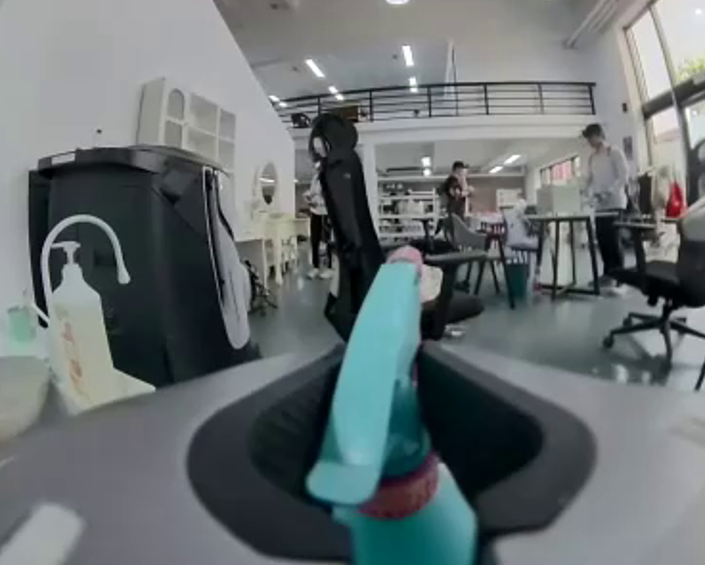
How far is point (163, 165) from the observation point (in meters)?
0.798

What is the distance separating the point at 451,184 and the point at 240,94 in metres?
3.361

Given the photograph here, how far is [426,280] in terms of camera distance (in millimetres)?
1264

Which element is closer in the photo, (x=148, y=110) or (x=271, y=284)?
(x=148, y=110)

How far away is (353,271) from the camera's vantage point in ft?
3.566

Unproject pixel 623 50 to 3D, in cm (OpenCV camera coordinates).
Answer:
(537.5, -417.7, 301.2)

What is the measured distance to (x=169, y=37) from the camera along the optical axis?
70.07 inches

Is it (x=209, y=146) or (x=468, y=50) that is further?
(x=468, y=50)

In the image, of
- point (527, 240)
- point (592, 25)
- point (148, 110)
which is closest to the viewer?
point (148, 110)

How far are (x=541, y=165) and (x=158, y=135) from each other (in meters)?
8.717

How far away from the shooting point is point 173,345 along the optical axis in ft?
3.007

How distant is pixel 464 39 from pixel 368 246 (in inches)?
277.79

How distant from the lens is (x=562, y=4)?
358.3cm

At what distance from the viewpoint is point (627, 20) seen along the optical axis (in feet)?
8.406

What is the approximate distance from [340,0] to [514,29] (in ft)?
14.579

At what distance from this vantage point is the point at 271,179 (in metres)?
3.903

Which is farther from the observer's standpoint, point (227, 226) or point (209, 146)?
point (209, 146)

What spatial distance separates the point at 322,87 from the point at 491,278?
722.6cm

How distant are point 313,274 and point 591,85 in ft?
23.923

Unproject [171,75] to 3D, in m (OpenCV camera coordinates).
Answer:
(-1.711, -1.737, 1.964)

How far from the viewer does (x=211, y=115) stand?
236.9cm

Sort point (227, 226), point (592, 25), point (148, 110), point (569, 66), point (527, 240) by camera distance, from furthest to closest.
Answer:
point (569, 66), point (592, 25), point (527, 240), point (148, 110), point (227, 226)

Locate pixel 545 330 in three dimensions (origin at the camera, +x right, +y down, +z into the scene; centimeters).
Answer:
(128.6, 38.7, 178.3)
